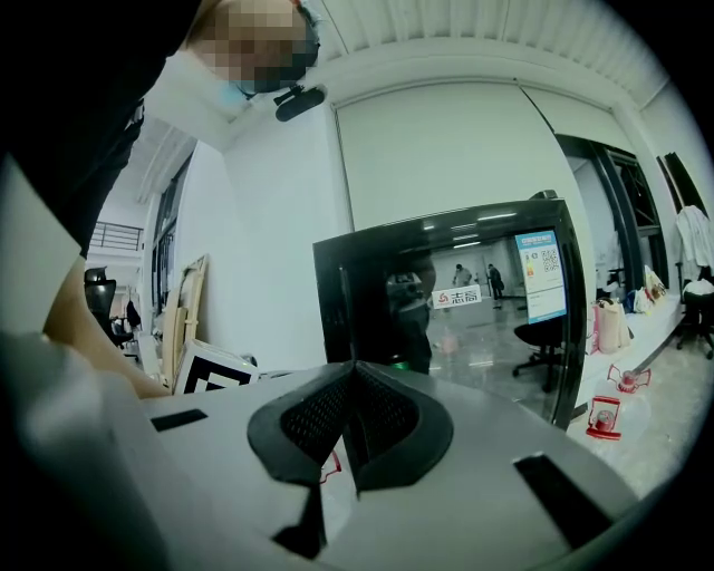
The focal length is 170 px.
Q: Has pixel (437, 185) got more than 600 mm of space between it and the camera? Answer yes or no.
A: Yes.
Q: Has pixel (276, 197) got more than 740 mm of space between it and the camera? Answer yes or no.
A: Yes.
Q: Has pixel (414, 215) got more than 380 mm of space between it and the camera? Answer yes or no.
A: Yes.
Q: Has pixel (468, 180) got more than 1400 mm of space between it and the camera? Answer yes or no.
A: No.
